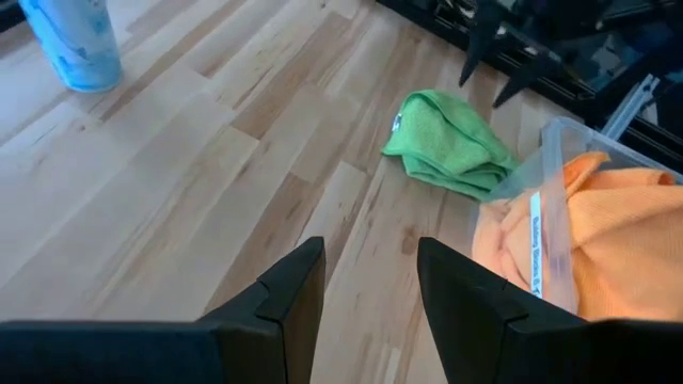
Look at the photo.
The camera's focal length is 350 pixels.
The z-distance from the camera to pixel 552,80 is 24.3 inches.
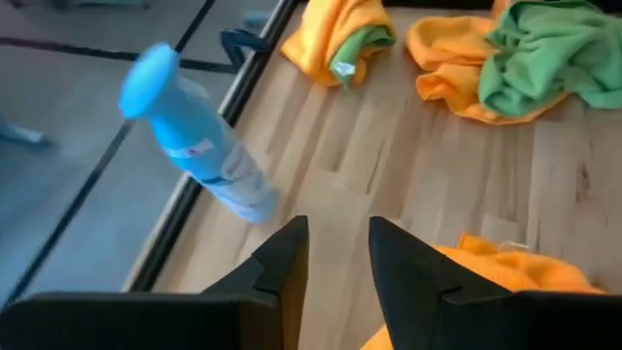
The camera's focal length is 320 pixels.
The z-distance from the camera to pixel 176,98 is 9.0 inches.
